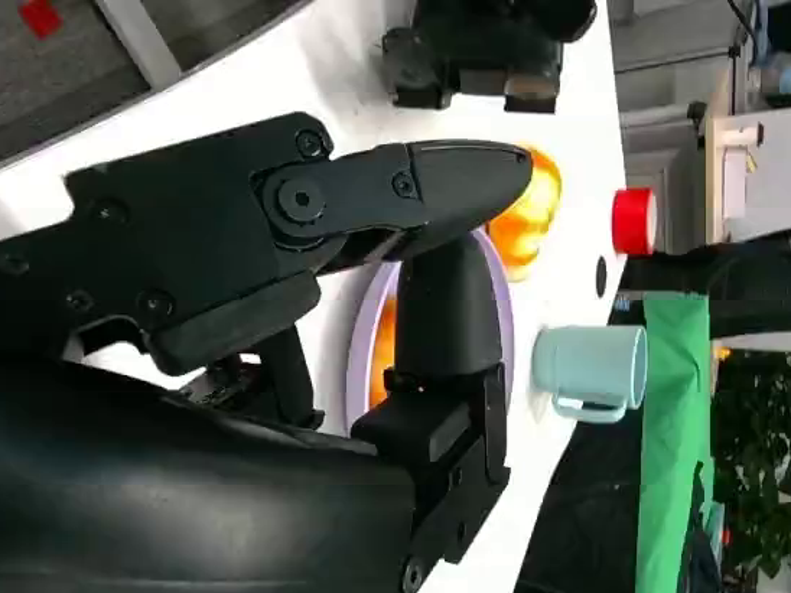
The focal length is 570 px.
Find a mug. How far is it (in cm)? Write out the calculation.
Pixel: (592, 367)
Endpoints: (531, 374), (645, 374)
Size in pixels = 645 - 531 = 114 px
True size: about 11.5 cm
Distance from the camera = focal length * true size / size in pixels = 570 * 11.5 / 114 = 57.5 cm
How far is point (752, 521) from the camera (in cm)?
340.8
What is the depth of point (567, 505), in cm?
94.5
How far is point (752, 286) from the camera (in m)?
1.267
